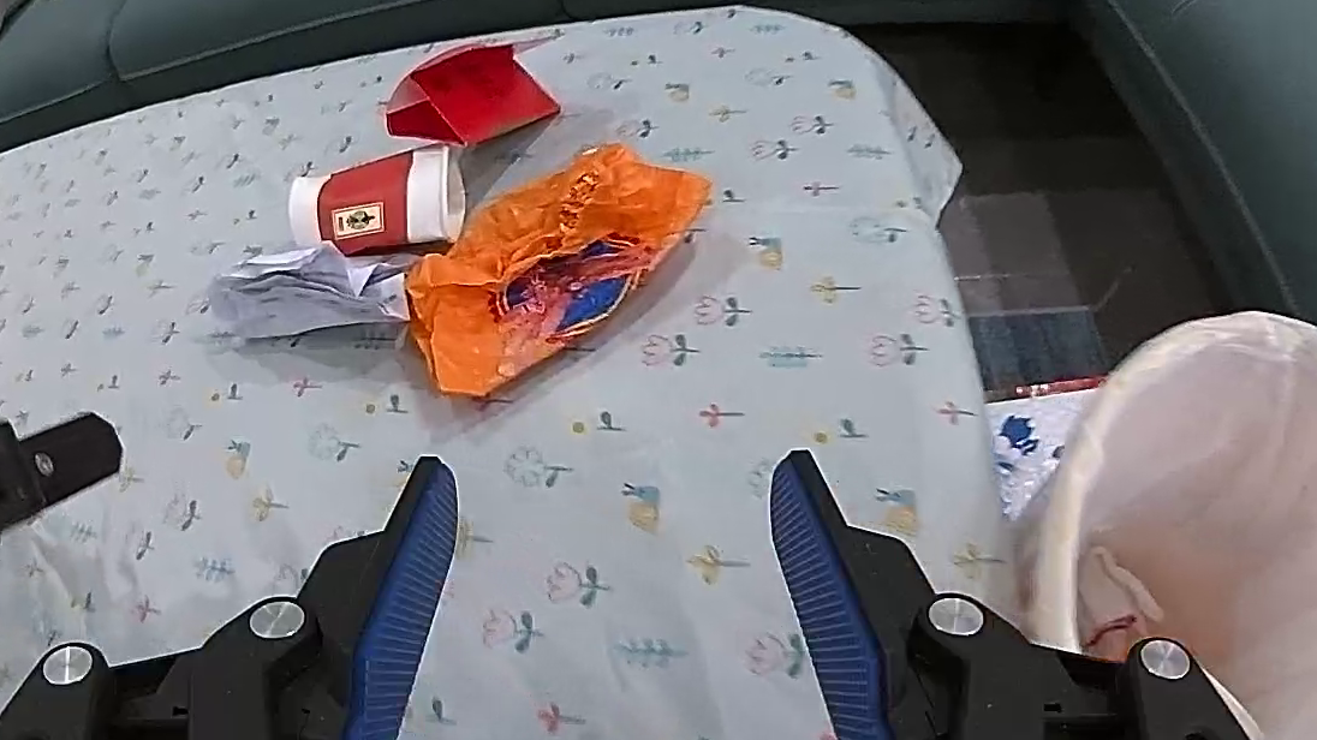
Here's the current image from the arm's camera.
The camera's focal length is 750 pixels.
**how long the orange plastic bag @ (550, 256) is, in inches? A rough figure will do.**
6 in

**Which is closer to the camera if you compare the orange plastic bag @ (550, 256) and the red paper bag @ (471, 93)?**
the orange plastic bag

